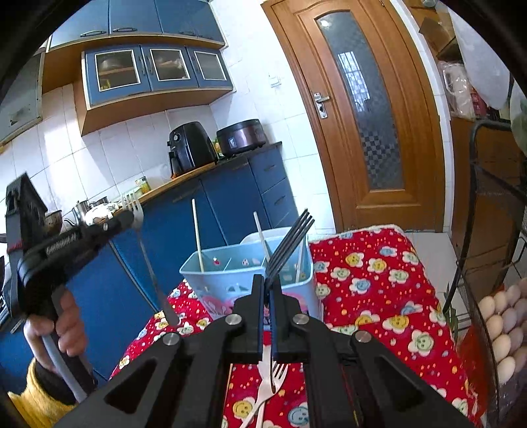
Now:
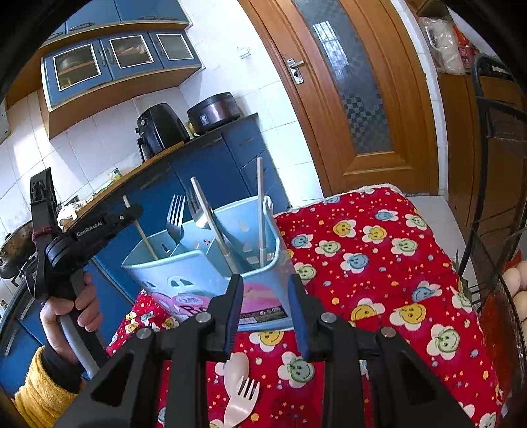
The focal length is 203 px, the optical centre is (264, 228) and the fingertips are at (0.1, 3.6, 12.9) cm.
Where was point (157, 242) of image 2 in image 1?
[209, 256]
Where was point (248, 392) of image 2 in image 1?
[278, 373]
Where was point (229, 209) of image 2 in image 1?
[270, 236]
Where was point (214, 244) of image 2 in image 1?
[265, 262]
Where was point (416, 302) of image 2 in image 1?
[403, 315]
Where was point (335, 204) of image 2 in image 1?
[349, 239]
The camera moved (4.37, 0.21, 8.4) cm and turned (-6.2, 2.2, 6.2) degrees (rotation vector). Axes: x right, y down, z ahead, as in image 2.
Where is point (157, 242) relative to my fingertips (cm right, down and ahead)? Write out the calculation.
Same point in image 1: (209, 256)
Lens distortion: too large to triangulate
Depth by eye: about 24.6 cm
Right of the camera: about -14.5 cm
Down from the camera: about 1.9 cm
Offset = (right, down, depth) - fingertips = (-14.5, 1.9, 24.6) - (0.1, 3.6, 12.9) = (-14.6, -1.7, 11.7) cm
Would the fingertips close on that exact spot? no
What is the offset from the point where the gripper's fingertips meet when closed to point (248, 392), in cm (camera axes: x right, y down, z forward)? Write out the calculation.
Same point in image 1: (278, 373)
Lens distortion: too large to triangulate
Depth by eye: about 14.8 cm
Right of the camera: about -1.5 cm
Down from the camera: about 15.9 cm
Offset = (right, down, depth) - fingertips = (-1.5, 15.9, 14.8) - (0.1, 3.6, 12.9) = (-1.6, 12.3, 1.9) cm
Would the fingertips close on that exact spot? no
